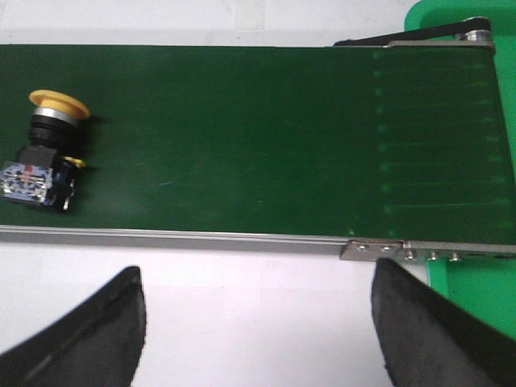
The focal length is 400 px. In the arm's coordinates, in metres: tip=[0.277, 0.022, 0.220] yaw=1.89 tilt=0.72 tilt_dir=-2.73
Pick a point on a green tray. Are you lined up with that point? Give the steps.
Green tray: at (480, 285)
Spot straight below the gripper: (287, 318)
Gap right in the picture ≈ 0.150 m
Gap up in the picture ≈ 0.022 m
Picture right, in the arm's axes = (cos(yaw), sin(yaw)) = (cos(1.89), sin(1.89)) = (-0.314, 0.949)
Picture up, in the arm's axes = (-sin(yaw), cos(yaw)) = (-0.949, -0.314)
Move = gap right × picture right + gap up × picture up = 0.150 × (-0.314, 0.949) + 0.022 × (-0.949, -0.314) = (-0.068, 0.135) m
Target = tip + move = (0.277, 0.022) + (-0.068, 0.135) = (0.209, 0.157) m
Distance to move = √((-0.068)² + 0.135²) = 0.151 m
Lined up (within 0.02 m)? 0.151 ≥ 0.02, so no
